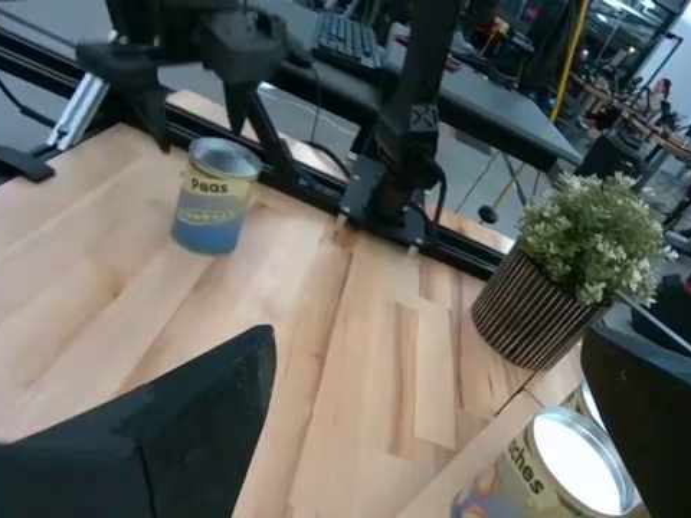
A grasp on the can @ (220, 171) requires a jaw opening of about 62 mm.
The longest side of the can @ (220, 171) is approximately 113 mm.
